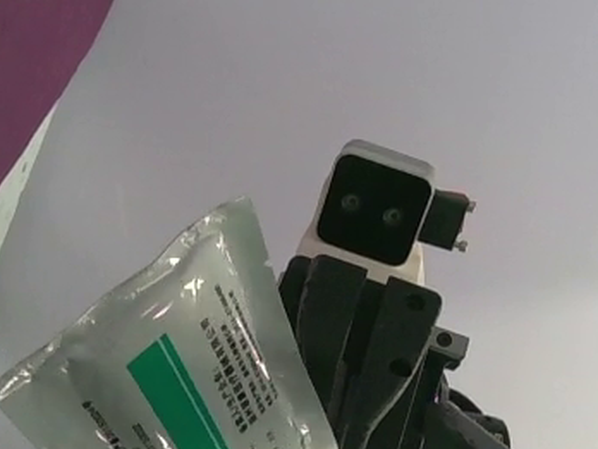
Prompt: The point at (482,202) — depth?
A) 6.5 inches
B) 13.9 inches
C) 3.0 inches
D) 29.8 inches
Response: D

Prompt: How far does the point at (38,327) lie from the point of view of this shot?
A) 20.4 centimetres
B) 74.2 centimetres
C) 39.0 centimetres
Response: B

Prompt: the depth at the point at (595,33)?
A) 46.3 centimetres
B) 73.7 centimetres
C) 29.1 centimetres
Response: B

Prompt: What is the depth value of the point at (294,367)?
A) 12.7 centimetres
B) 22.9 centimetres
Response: A

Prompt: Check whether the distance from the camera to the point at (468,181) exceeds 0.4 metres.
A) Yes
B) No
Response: A

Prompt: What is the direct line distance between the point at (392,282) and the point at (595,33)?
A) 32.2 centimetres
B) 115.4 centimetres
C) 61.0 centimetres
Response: C

